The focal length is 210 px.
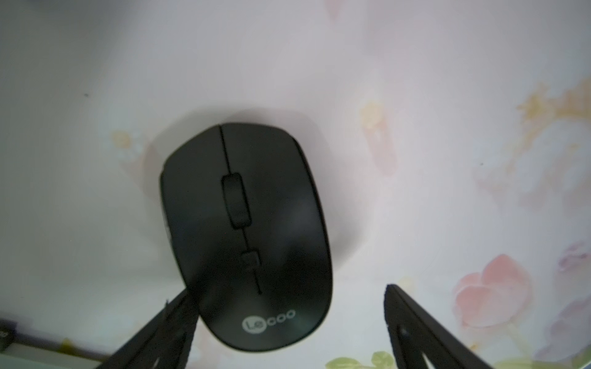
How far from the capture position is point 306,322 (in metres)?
0.083

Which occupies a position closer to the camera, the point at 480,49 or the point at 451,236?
the point at 480,49

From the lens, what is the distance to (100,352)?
0.110m

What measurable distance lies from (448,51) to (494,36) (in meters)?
0.019

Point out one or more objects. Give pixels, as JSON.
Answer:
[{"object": "black oval mouse", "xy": [246, 236]}, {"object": "tiny black wireless mouse receiver", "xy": [7, 332]}]

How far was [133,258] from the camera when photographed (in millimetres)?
93

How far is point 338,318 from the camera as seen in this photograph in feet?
0.407

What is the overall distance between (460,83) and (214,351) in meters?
0.178

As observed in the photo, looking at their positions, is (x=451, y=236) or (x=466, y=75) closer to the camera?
(x=466, y=75)

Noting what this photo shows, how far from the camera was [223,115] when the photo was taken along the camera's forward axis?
7.8 centimetres

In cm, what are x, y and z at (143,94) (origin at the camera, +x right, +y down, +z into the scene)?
(-5.2, -2.8, 7.3)

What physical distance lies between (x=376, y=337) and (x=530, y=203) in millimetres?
115

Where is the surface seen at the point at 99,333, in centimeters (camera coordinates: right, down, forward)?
(-9.8, 7.4, 10.5)

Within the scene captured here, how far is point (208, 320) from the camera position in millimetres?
79

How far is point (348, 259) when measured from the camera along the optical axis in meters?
0.110

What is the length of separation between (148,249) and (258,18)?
3.90 inches

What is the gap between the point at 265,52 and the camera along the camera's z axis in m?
0.073
